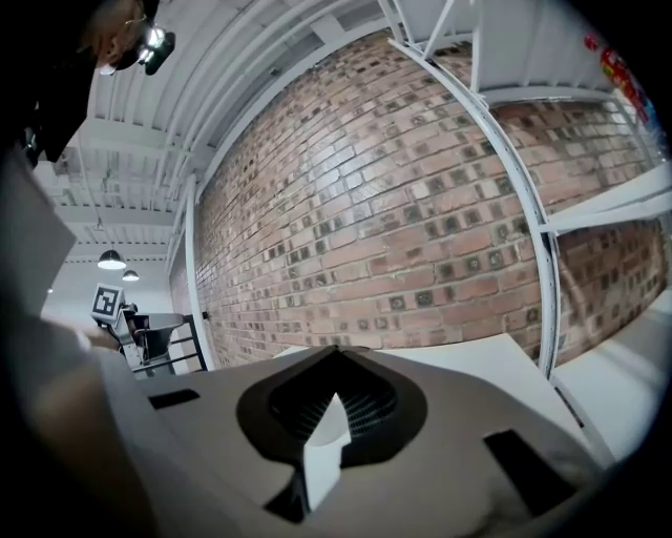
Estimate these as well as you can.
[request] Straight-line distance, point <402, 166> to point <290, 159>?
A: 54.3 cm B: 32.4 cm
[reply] A
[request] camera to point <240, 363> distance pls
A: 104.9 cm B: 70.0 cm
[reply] A
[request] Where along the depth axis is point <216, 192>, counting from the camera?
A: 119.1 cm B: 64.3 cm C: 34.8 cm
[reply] A
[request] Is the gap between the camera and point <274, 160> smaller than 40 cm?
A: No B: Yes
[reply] A
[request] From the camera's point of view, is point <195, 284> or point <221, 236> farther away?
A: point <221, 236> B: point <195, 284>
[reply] B
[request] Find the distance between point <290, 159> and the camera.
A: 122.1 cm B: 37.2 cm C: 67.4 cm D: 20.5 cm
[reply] C
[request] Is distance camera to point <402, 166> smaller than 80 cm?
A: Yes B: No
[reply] A
